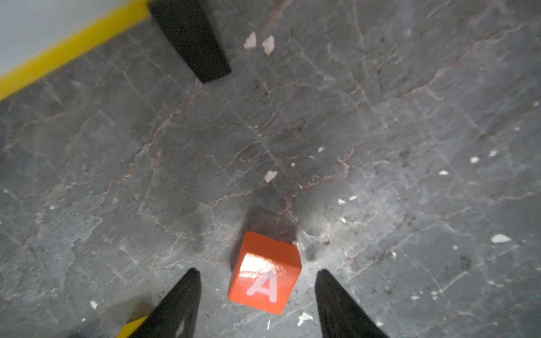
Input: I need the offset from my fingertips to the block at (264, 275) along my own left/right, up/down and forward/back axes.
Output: right 0.1cm, up 0.4cm, back 0.2cm
